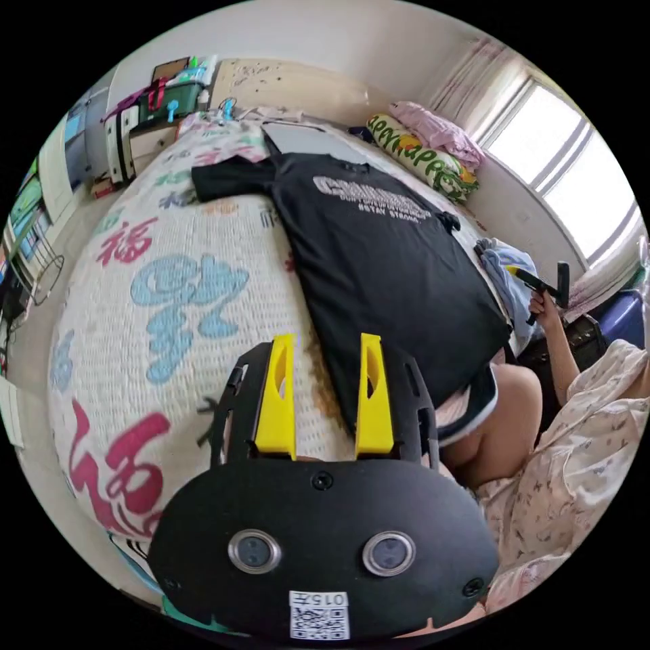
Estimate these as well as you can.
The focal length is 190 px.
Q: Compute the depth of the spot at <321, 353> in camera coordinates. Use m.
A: approximately 0.274 m
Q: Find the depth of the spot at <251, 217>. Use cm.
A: approximately 34.2 cm
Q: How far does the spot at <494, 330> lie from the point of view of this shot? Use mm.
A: approximately 455 mm
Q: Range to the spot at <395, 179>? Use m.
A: approximately 0.726 m
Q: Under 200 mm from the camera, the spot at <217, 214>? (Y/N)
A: N
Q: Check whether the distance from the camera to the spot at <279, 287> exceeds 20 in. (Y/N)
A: N
